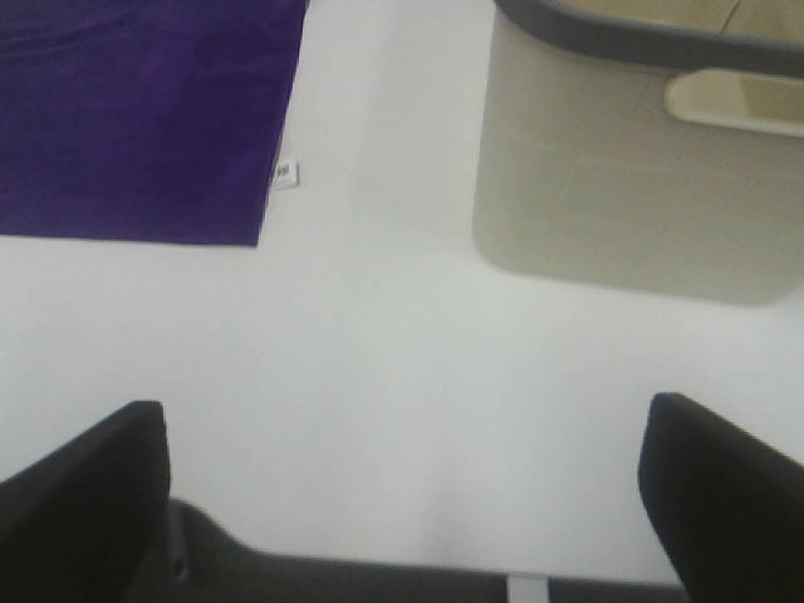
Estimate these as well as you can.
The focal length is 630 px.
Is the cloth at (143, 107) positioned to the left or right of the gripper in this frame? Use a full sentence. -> With the gripper as reference, the cloth at (143, 107) sits to the left.
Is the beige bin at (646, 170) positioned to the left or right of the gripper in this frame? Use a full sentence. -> With the gripper as reference, the beige bin at (646, 170) sits to the right.
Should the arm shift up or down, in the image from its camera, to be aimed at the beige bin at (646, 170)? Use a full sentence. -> In the gripper's camera frame, the direction toward the beige bin at (646, 170) is up.
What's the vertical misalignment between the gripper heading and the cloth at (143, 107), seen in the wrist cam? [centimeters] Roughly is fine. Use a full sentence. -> Viewed through the wrist-mounted camera, the cloth at (143, 107) is displaced vertically from the gripper's boresight by 2cm up.
